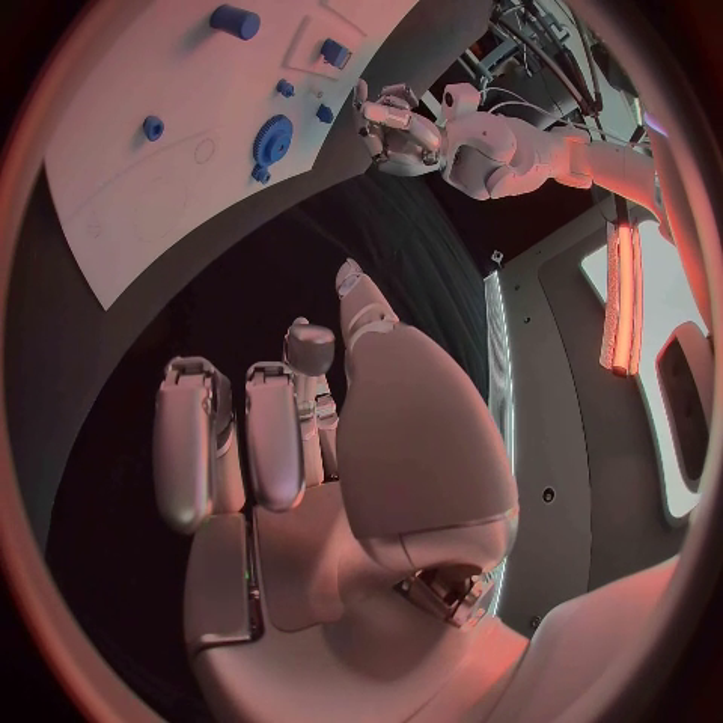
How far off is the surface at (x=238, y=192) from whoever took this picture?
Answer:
Around 21cm.
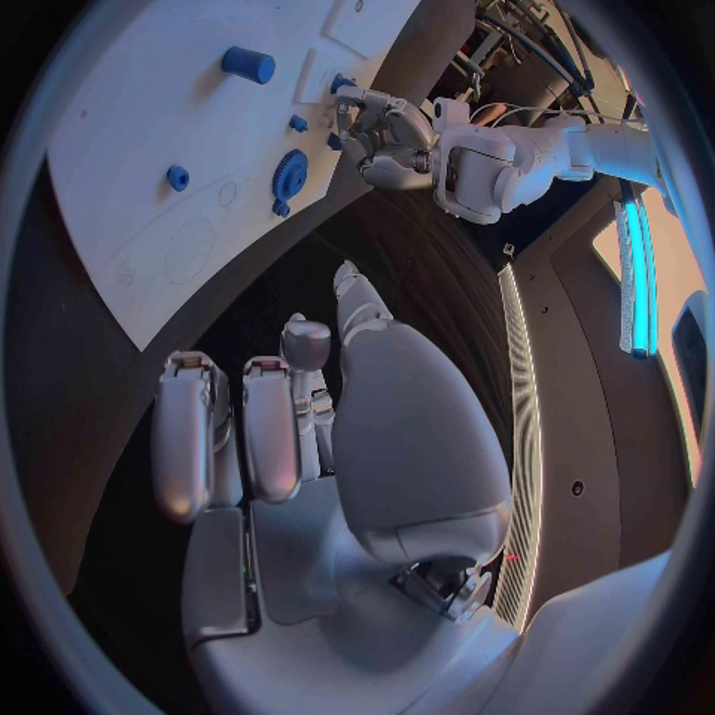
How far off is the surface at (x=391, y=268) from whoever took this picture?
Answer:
Around 91cm.
